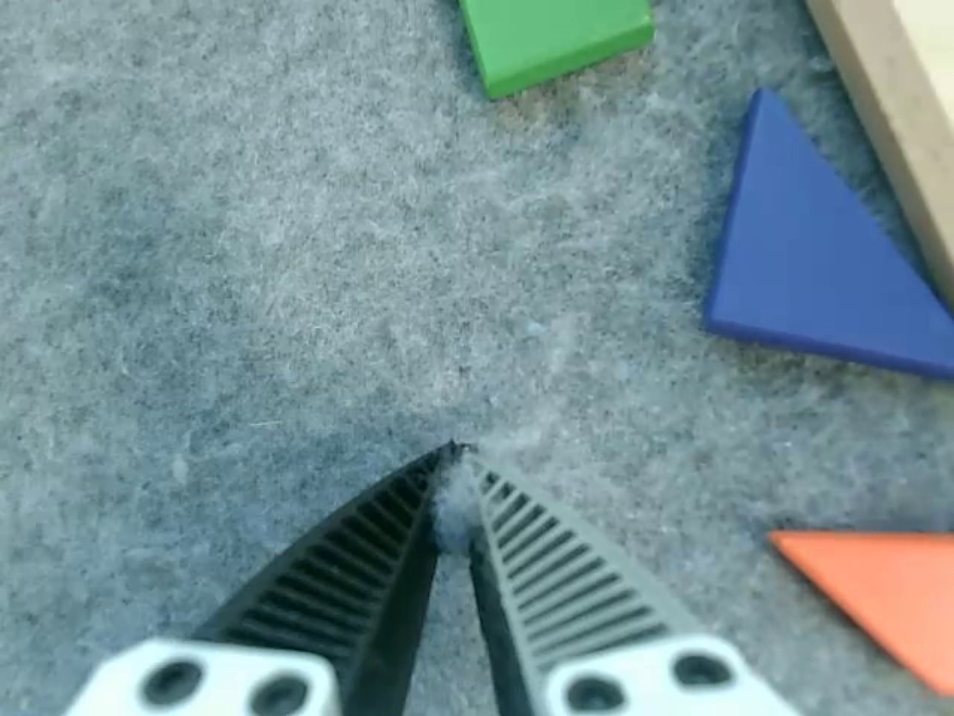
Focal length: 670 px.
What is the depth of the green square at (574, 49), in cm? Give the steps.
Actual span: about 3.2 cm
Endpoints: (471, 49), (632, 49)
Span in the image = 632 - 471 = 161 px
Depth = focal length * actual span / span in the image = 670 * 3.2 / 161 = 13.3 cm
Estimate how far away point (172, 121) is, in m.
0.154
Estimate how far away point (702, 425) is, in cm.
12.7
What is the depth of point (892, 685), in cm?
11.7
